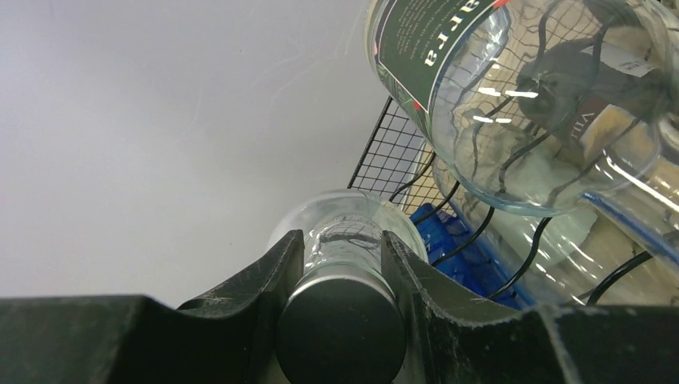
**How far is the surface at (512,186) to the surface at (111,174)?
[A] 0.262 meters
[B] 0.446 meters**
[B] 0.446 meters

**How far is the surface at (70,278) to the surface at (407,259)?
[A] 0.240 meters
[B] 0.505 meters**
[B] 0.505 meters

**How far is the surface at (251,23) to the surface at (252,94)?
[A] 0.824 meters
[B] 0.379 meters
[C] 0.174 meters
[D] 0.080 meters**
[D] 0.080 meters

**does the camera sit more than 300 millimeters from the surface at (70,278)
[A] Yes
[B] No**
[A] Yes

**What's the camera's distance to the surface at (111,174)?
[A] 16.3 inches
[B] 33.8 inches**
[A] 16.3 inches

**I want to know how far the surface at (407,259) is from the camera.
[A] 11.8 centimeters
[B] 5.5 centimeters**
[A] 11.8 centimeters

